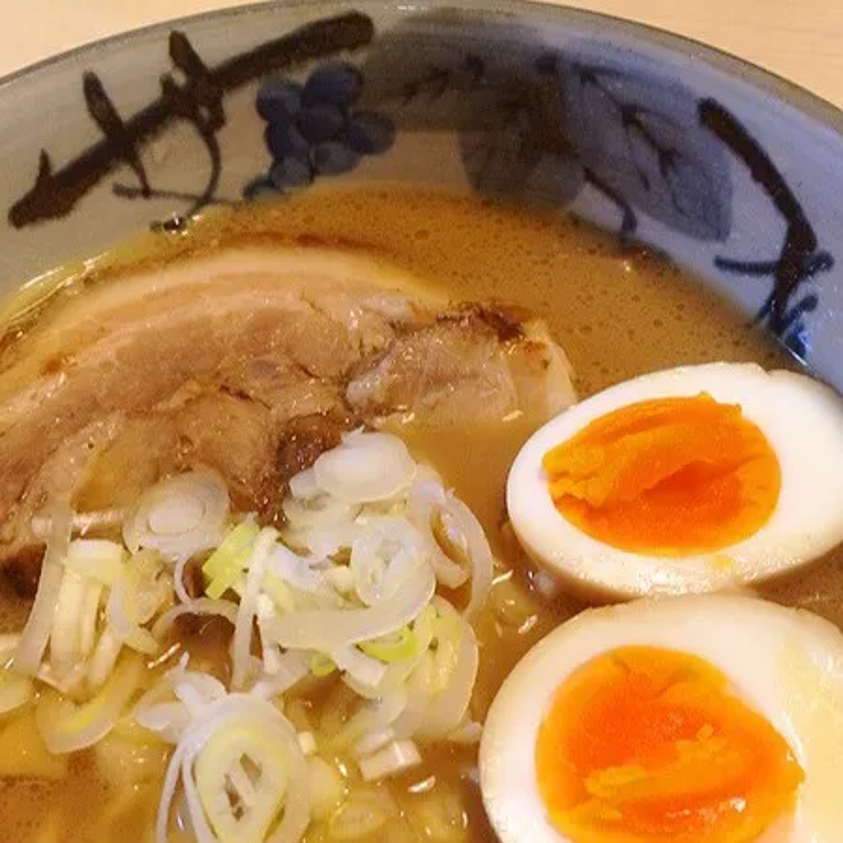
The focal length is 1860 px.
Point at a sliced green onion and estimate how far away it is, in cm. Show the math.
Position in the image: (229, 559)
Edge pixels: (208, 596), (253, 521)
Span in the image = √((253 - 208)² + (596 - 521)²) = 87 px
Physical span ≈ 1.3 cm
Depth = focal length · physical span / span in the image = 1860 · 1.3 / 87 = 27.8 cm
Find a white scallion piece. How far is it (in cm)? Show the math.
Position in the image: (45, 592)
Edge pixels: (25, 675), (66, 502)
Span in the image = √((66 - 25)² + (675 - 502)²) = 178 px
Physical span ≈ 2.6 cm
Depth = focal length · physical span / span in the image = 1860 · 2.6 / 178 = 27.2 cm
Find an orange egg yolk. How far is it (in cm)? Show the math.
Position in the image: (667, 476)
Edge pixels: (549, 480), (780, 474)
Span in the image = √((780 - 549)² + (480 - 474)²) = 231 px
Physical span ≈ 3.4 cm
Depth = focal length · physical span / span in the image = 1860 · 3.4 / 231 = 27.4 cm
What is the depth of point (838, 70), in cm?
34.1
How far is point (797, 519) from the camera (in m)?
0.273
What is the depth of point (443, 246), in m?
0.330
